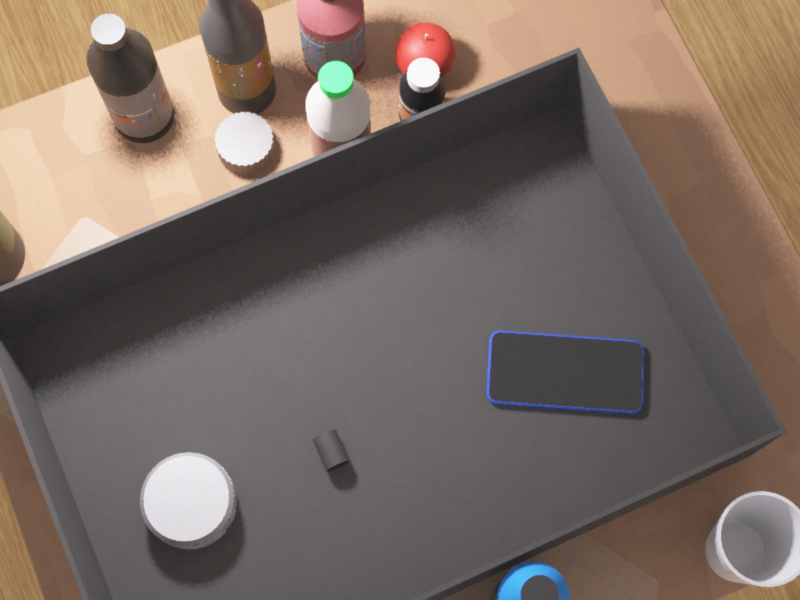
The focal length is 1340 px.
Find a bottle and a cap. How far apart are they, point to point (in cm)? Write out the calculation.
Bottle: at (129, 80), depth ~ 123.1 cm
Cap: at (245, 143), depth ~ 132.8 cm
Difference in the image plane ~ 10.6 cm
Depth difference = 132.8 - 123.1 = 9.7 cm
Total distance = sqrt(difference in the image plane**2 + depth difference**2) = sqrt(10.6**2 + 9.7**2) = 14.4 cm
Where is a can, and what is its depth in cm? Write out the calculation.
Position in the image: (188, 500)
Edges: (154, 467), (221, 534)
Apparent size = sqrt((221 - 154)**2 + (534 - 467)**2) = 95 px
Actual size ~ 8.7 cm
Depth = focal length * actual size / apparent size = 1340 * 8.7 / 95 = 122.7 cm
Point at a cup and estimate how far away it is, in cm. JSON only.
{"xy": [756, 541], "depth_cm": 124.3}
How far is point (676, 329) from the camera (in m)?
1.302
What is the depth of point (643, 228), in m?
1.281
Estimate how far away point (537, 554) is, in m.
1.235
